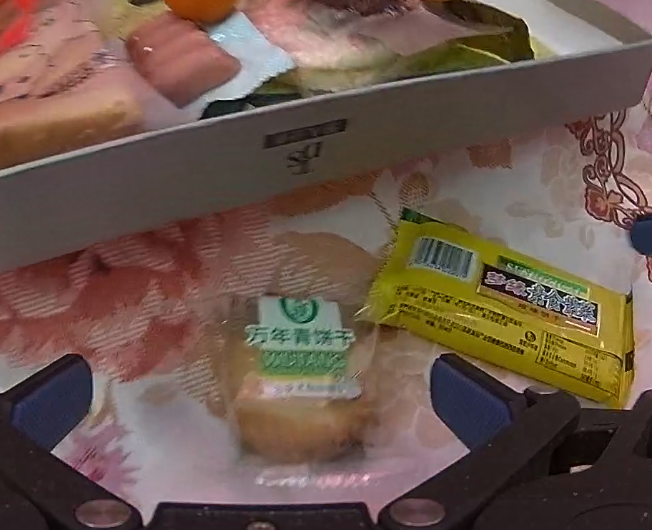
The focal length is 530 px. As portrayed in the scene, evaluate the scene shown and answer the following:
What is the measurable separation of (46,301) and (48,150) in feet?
0.240

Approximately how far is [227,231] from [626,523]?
6.60 inches

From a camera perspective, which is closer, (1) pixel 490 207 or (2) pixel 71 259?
(2) pixel 71 259

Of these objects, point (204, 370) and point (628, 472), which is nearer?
point (628, 472)

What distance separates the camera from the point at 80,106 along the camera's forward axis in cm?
12.6

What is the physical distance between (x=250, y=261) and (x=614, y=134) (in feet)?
0.677

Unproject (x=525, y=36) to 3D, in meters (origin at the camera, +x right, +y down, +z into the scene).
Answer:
(0.076, -0.082, 0.177)

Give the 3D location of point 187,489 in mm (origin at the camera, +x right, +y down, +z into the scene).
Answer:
(-41, 70, 151)

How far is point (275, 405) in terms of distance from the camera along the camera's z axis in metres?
0.147

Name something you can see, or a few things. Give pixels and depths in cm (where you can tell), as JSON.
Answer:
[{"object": "clear-wrapped biscuit pack", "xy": [301, 373]}, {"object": "floral bedspread", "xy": [26, 310], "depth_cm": 17.3}]

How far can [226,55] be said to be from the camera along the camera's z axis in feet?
0.599

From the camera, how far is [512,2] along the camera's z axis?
264mm

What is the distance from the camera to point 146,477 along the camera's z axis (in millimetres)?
152

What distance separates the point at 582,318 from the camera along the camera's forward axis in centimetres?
19.2

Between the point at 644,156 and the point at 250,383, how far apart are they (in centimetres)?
25.6

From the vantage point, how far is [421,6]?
185mm

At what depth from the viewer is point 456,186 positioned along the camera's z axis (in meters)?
0.229
